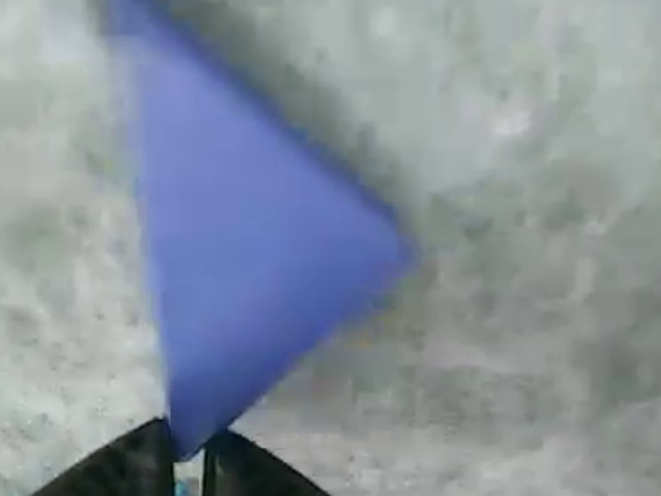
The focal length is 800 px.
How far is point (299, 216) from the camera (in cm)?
10.0
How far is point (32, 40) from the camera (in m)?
0.100
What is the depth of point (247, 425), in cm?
13.1
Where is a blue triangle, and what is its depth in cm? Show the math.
Location: (269, 248)
Edge pixels: (143, 220), (359, 187)
Size in pixels = sqrt((359 - 143)**2 + (220 - 187)**2) = 219 px
Actual size ~ 2.8 cm
Distance = focal length * actual size / size in pixels = 800 * 2.8 / 219 = 10.2 cm
